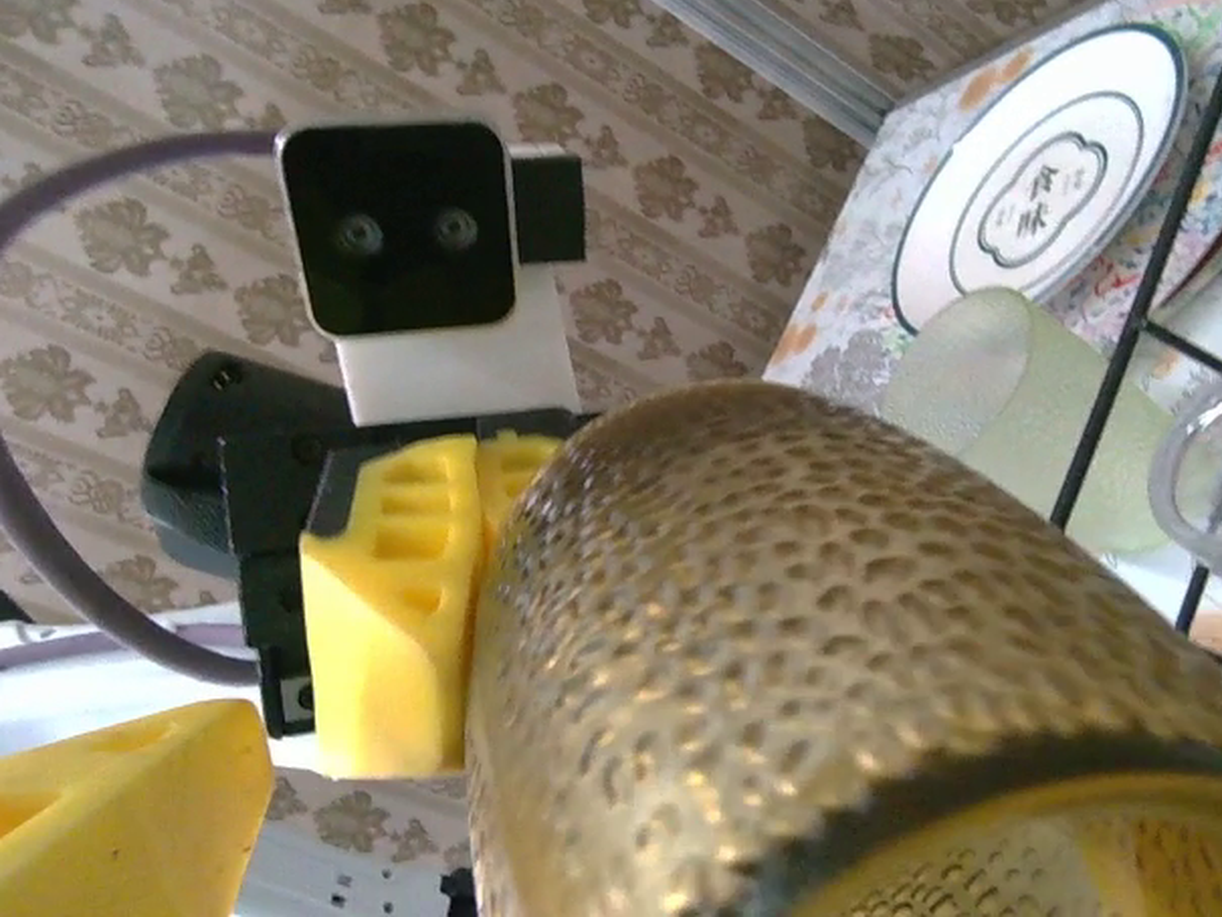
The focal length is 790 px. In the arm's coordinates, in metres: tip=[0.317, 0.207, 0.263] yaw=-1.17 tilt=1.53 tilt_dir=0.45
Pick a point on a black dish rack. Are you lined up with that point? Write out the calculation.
Black dish rack: at (1138, 326)
Going straight down, the gripper lands at: (662, 732)
Offset right in the picture ≈ 0.070 m
Offset up in the picture ≈ 0.152 m
Picture right, in the arm's axes = (cos(yaw), sin(yaw)) = (cos(-1.17), sin(-1.17)) = (0.390, -0.921)
Picture up, in the arm's axes = (-sin(yaw), cos(yaw)) = (0.921, 0.390)
Move = offset right · picture right + offset up · picture up = 0.070 · (0.390, -0.921) + 0.152 · (0.921, 0.390) = (0.167, -0.005) m
Target = tip + move = (0.317, 0.207) + (0.167, -0.005) = (0.484, 0.202) m
Distance to move = √(0.167² + (-0.005)²) = 0.167 m
Lined up (within 0.02 m)? 0.167 ≥ 0.02, so no
